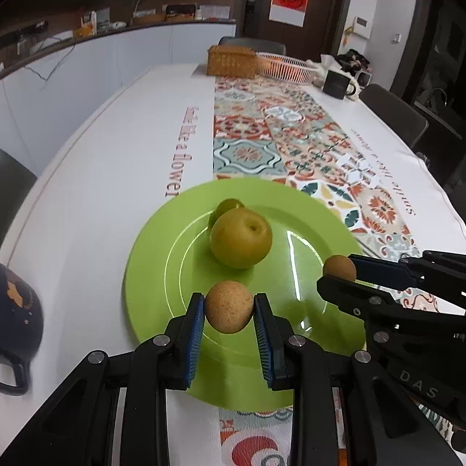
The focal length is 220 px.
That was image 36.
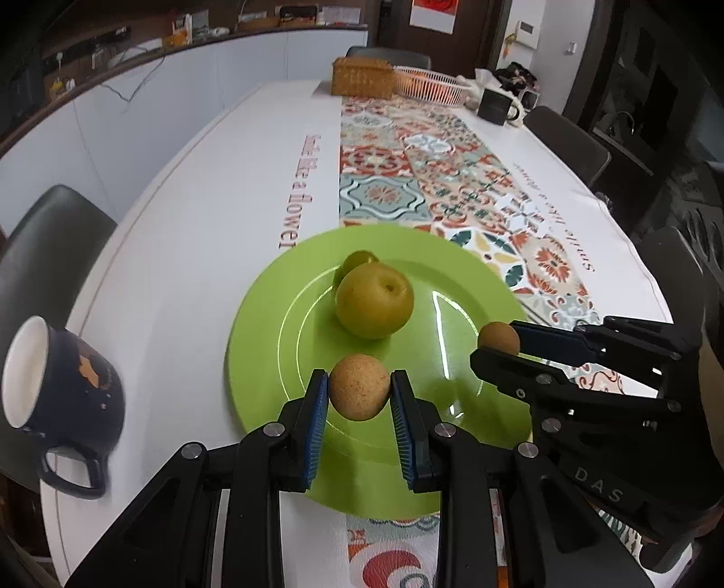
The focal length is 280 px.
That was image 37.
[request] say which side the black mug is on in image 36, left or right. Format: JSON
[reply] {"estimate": "right"}
